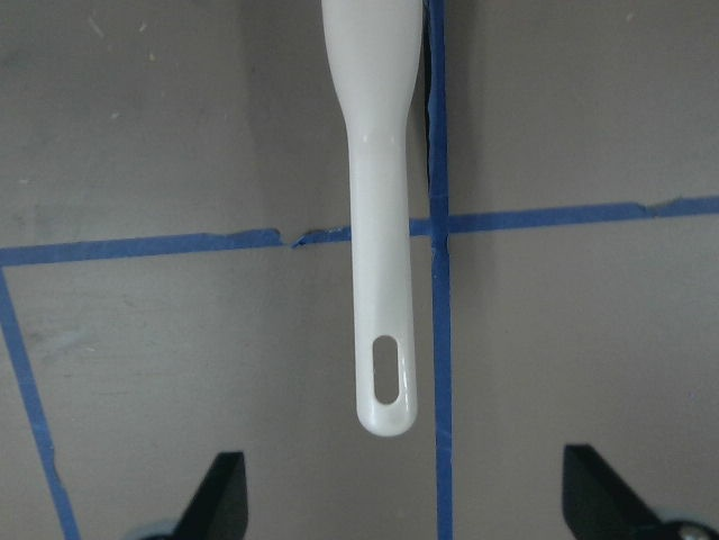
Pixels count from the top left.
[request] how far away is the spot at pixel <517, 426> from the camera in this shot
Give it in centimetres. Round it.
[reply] 31
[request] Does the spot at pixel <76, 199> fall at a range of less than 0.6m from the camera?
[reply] yes
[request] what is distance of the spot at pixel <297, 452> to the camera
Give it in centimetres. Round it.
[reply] 31
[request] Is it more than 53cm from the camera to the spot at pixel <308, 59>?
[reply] no
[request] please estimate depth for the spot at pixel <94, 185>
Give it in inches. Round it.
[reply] 10
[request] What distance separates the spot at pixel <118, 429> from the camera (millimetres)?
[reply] 305
